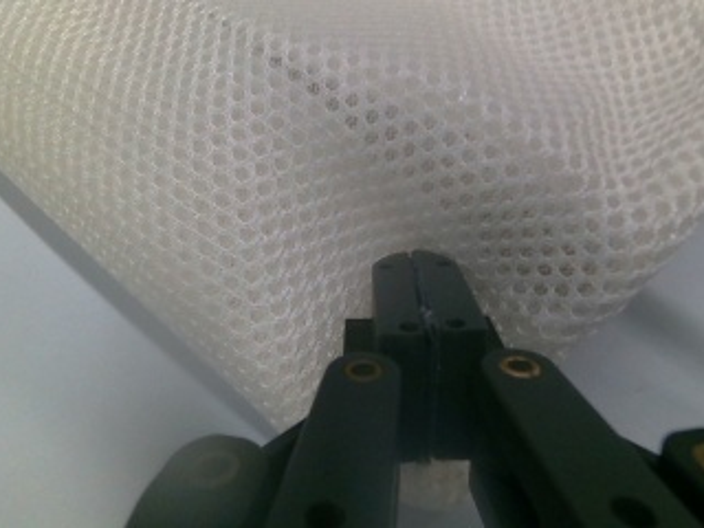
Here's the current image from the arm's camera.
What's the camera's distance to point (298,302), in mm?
120 mm
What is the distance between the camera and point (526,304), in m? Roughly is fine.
0.11 m
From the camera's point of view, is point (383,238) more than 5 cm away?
yes
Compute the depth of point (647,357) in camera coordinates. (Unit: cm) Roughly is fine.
16 cm
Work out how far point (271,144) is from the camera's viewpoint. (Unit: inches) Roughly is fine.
5 in
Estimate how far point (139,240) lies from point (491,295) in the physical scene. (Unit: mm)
96 mm
